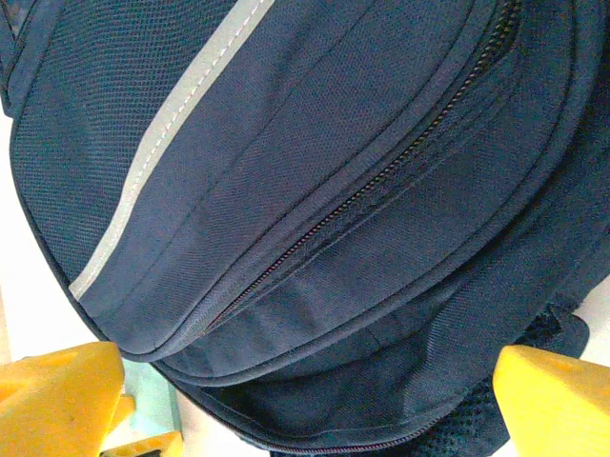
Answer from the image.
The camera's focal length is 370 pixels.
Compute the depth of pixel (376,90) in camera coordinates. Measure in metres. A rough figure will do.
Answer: Roughly 0.10 metres
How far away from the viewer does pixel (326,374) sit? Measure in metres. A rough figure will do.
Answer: Roughly 0.17 metres
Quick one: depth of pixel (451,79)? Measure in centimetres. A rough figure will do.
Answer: Roughly 9 centimetres
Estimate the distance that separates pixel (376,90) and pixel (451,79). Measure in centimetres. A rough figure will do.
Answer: Roughly 2 centimetres
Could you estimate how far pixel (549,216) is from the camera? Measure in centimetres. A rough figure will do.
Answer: Roughly 11 centimetres
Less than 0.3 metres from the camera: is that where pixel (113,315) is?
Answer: Yes
